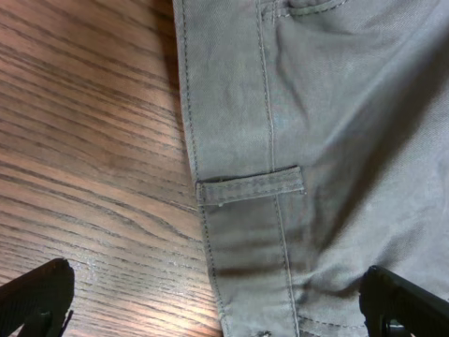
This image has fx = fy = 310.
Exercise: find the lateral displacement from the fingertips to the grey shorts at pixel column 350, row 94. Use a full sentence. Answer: The left/right gap between the gripper fingers and the grey shorts measures 6.0 cm to the right.
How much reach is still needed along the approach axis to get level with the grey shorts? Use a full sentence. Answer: Only counting the approach direction, the grey shorts are forward of the fingertip plane by 6.8 cm.
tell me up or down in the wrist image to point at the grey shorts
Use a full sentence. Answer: Seen from the hand camera, aiming at the grey shorts calls for a shift up.
